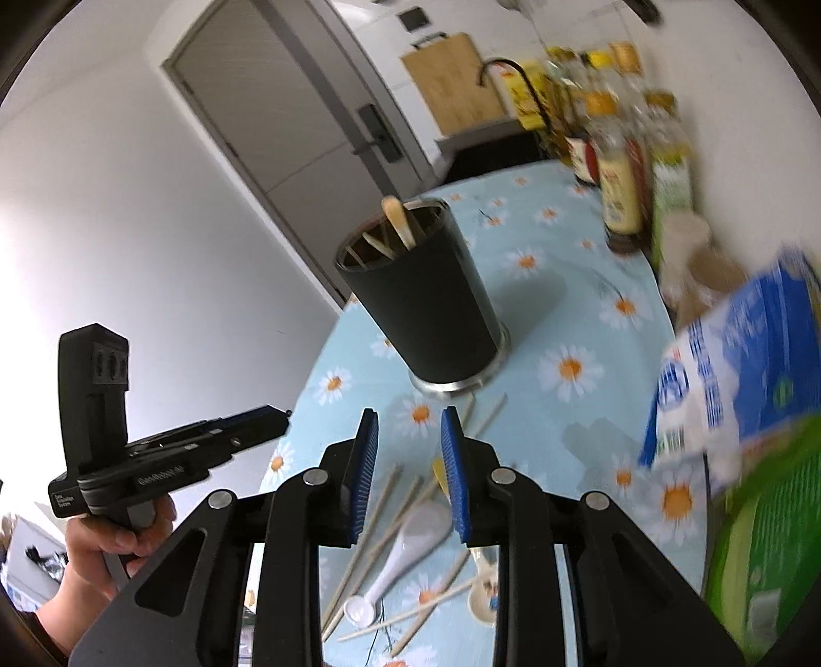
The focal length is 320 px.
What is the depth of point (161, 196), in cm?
100.6
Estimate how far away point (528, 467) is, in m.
0.228
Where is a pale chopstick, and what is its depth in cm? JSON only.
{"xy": [397, 469], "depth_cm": 28.4}
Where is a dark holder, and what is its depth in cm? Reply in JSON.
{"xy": [426, 297], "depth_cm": 23.6}
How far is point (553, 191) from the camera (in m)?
0.491
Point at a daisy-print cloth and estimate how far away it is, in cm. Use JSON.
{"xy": [583, 313], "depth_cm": 29.8}
